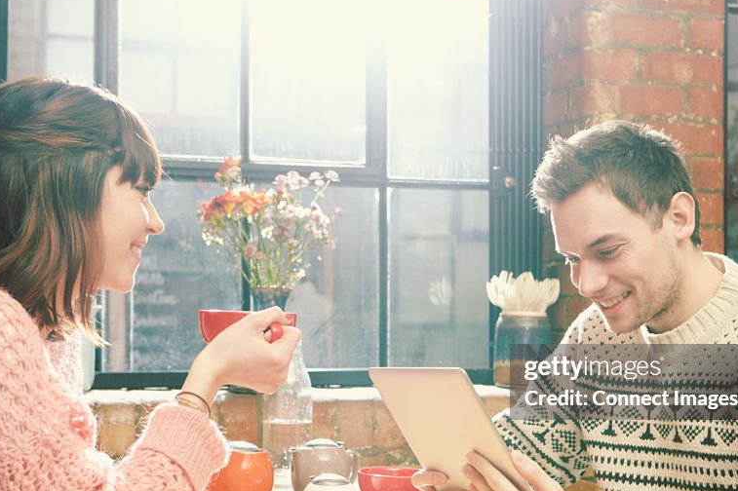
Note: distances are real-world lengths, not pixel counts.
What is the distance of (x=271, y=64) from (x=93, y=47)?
48cm

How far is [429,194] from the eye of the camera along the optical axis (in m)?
2.77

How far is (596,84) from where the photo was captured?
8.37ft

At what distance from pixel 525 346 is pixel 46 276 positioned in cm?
155

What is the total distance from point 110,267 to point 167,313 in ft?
4.32

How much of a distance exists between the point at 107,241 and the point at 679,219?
924 millimetres

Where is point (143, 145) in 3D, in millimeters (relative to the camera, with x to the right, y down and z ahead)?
(-305, -135, 1301)

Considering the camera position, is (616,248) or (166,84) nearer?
(616,248)

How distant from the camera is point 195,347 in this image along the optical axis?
8.48ft

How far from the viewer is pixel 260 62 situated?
270cm

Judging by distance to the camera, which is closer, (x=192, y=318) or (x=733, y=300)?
(x=733, y=300)

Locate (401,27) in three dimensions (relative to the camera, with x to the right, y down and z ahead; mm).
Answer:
(95, -641, 2792)

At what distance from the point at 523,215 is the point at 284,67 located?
81 centimetres

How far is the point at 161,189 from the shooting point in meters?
2.61

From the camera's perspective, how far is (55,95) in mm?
1243

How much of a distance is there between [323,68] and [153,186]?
146 centimetres

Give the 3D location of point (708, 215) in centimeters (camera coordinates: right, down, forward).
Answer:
(95, -8, 261)

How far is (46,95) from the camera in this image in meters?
1.24

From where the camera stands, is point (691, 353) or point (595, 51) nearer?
point (691, 353)

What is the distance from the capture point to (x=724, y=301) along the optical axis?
1511 mm

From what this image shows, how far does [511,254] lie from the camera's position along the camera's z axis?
8.98 ft
